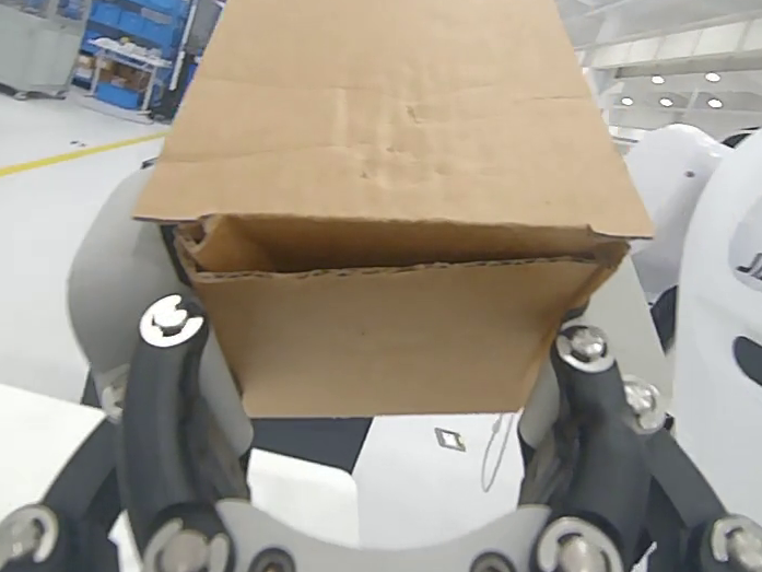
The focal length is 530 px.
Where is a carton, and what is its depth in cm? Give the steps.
Location: (388, 141)
Edges: (134, 204), (636, 194)
Size in the image = √((636 - 134)² + (204 - 194)²) = 502 px
True size ≈ 8.0 cm
Depth = focal length × true size / size in the image = 530 × 8.0 / 502 = 8.4 cm
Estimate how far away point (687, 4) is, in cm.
709.5
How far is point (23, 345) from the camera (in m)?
1.855
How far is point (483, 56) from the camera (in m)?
0.110
